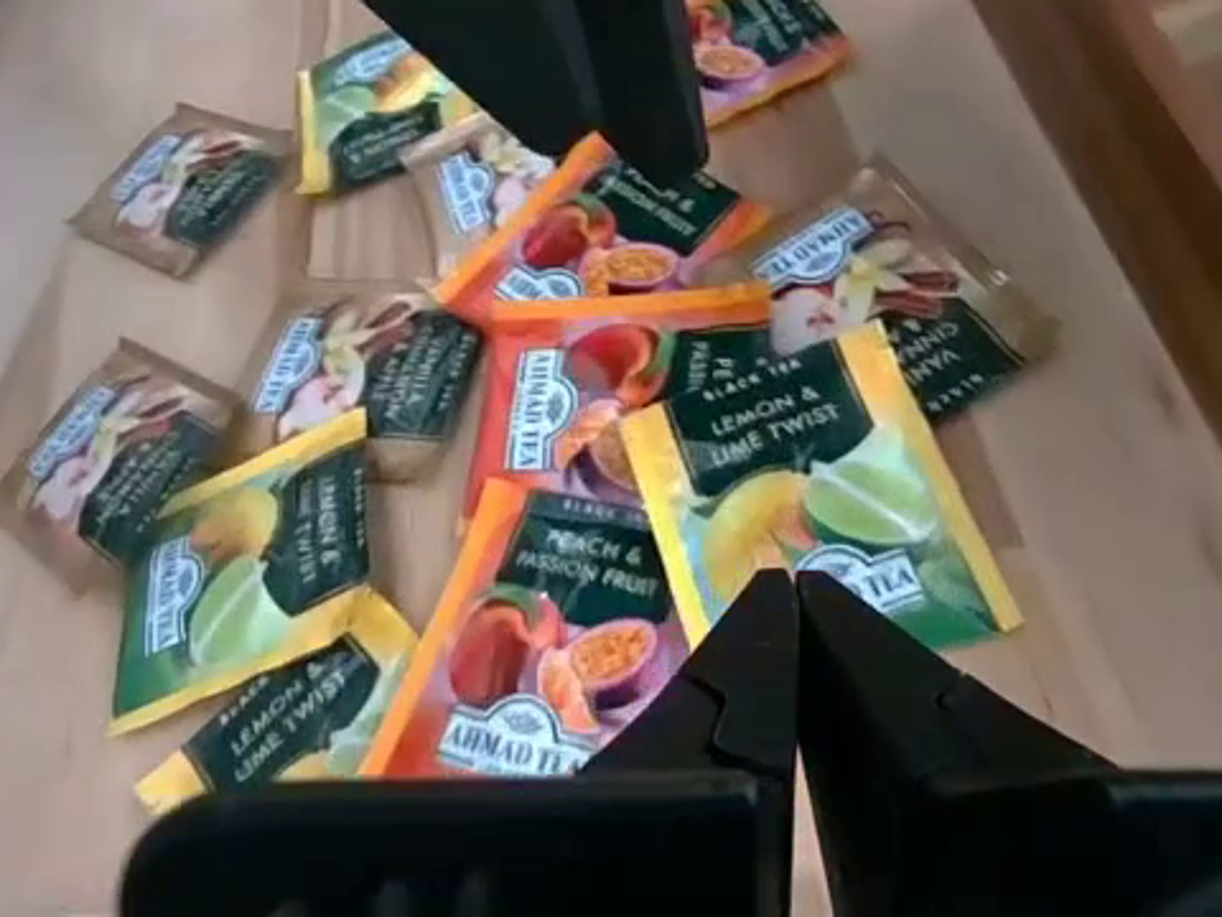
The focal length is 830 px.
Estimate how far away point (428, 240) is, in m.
0.257
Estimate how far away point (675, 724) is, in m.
0.064
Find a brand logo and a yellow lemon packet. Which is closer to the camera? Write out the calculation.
Brand logo: at (502, 742), depth ≈ 17.3 cm
Yellow lemon packet: at (248, 574), depth ≈ 20.6 cm
Compare the depths: 17.3 < 20.6
Answer: brand logo
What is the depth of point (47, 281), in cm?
29.6
